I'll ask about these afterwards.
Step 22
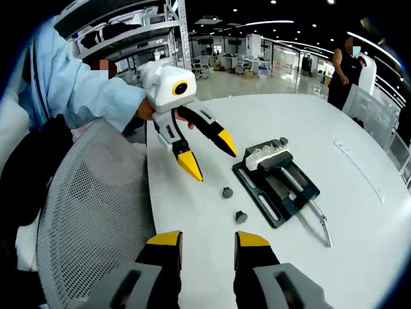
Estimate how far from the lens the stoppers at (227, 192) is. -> About 22.8 centimetres
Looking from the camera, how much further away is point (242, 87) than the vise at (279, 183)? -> About 304.5 centimetres
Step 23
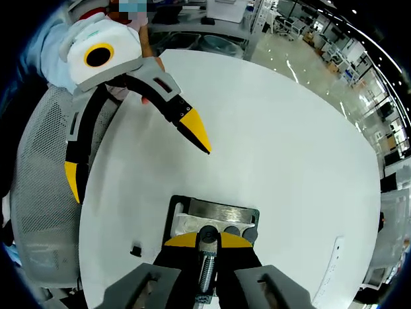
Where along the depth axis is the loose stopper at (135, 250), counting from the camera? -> About 15.1 centimetres
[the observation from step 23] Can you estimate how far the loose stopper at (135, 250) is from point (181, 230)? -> About 9.4 centimetres
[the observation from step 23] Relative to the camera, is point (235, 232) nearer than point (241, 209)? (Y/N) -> Y
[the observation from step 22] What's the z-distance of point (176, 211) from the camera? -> About 21.9 centimetres
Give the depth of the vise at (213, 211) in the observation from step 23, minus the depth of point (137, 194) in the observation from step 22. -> -10.0 centimetres
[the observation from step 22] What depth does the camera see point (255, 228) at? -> About 18.5 centimetres
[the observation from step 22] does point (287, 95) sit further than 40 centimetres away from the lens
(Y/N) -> Y
